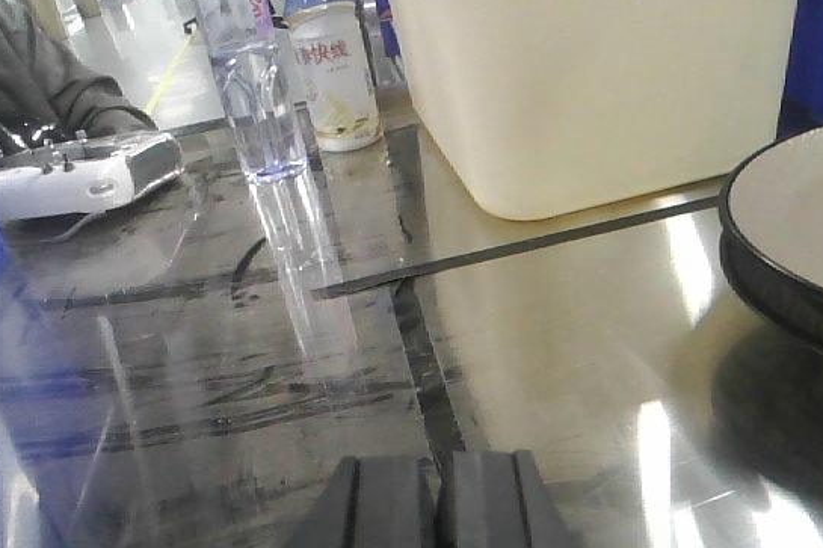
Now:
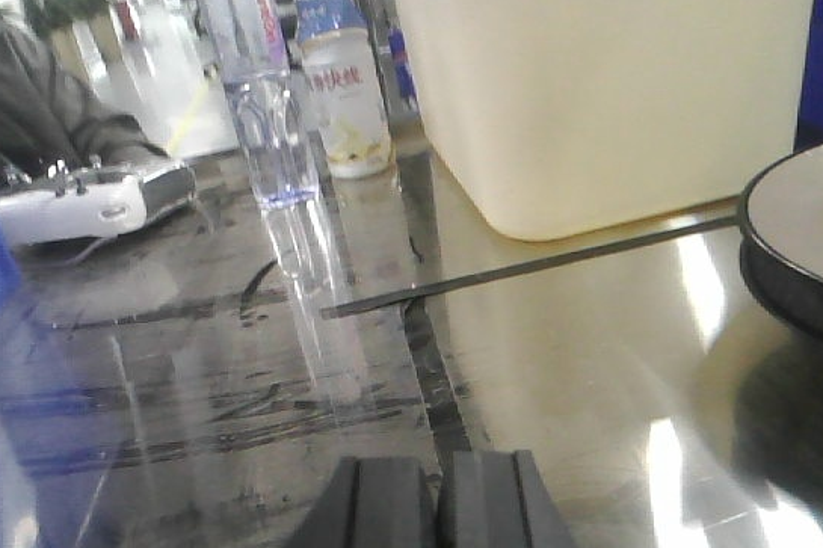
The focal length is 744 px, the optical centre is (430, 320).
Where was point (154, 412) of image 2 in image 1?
[151, 395]
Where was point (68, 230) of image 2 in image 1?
[56, 206]
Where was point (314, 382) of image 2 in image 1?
[307, 365]
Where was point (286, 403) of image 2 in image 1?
[280, 386]
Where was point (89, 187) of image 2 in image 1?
[76, 163]
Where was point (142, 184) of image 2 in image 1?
[129, 160]
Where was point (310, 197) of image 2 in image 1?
[298, 171]
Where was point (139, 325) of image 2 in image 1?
[131, 305]
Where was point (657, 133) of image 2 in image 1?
[643, 115]
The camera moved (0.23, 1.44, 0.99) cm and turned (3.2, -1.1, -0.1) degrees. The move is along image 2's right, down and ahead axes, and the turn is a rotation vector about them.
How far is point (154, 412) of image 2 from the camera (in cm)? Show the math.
In image 1: (151, 395)
Lens distortion: small
Without the rotation = (151, 395) rotated by (-3.2, 1.1, 0.1) degrees = (165, 436)
Parallax in y = 436 - 412 = 24 px
Pixels from centre = 436 - 320 = 116 px
Depth = (focal length · move down - pixels from centre · move ahead) / parallax = (744 · 1.44 - 116 · 0.99) / 24 = (1071.36 - 114.84) / 24 = 956.52 / 24 = 39.9 cm
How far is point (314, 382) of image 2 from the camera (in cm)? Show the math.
In image 1: (307, 365)
Lens distortion: small
Without the rotation = (307, 365) rotated by (-3.2, 1.1, 0.1) degrees = (321, 406)
Parallax in y = 406 - 382 = 24 px
Pixels from centre = 406 - 320 = 86 px
Depth = (focal length · move down - pixels from centre · move ahead) / parallax = (744 · 1.44 - 86 · 0.99) / 24 = (1071.36 - 85.14) / 24 = 986.22 / 24 = 41.1 cm
